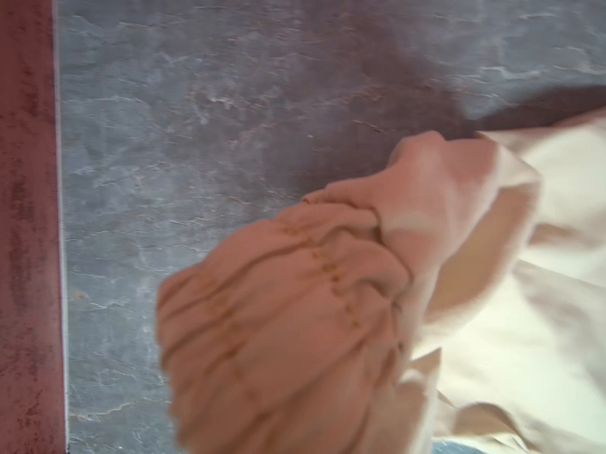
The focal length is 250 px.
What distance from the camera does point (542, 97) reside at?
8.07 inches

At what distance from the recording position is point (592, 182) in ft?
0.647

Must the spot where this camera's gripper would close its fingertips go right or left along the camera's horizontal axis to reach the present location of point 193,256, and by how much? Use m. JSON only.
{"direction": "left", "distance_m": 0.106}

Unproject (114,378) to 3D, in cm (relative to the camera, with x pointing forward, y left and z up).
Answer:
(28.7, 21.6, -16.3)

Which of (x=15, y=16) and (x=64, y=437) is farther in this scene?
(x=64, y=437)

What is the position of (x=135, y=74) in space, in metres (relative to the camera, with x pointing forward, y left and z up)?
(0.222, 0.149, 0.127)

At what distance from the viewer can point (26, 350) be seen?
0.963 feet

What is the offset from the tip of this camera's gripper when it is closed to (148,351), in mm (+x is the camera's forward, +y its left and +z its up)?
(183, 167, -78)

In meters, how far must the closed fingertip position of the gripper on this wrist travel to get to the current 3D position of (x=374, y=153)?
0.180

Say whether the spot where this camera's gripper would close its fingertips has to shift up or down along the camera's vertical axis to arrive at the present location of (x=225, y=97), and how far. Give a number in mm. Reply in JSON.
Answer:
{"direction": "up", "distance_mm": 156}

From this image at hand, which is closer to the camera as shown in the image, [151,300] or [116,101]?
[116,101]

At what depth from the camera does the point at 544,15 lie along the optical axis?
0.195 meters

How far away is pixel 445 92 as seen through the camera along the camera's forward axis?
20.9 cm

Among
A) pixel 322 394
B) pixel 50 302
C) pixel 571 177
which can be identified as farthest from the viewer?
pixel 50 302

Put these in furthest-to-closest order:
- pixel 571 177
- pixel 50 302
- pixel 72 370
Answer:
pixel 50 302 > pixel 72 370 > pixel 571 177

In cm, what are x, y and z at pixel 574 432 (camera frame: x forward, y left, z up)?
(23.1, -23.9, -16.9)

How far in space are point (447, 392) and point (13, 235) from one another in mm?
459

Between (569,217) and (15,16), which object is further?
(15,16)

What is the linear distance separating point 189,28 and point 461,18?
21.8 centimetres

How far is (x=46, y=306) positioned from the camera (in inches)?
12.16

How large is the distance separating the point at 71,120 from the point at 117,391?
27.8cm

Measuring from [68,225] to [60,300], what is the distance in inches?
5.43

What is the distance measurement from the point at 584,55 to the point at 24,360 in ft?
2.010

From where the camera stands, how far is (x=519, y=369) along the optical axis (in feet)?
0.740

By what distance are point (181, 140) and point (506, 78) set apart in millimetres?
276

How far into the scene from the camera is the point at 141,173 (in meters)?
0.239

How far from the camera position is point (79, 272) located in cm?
26.4
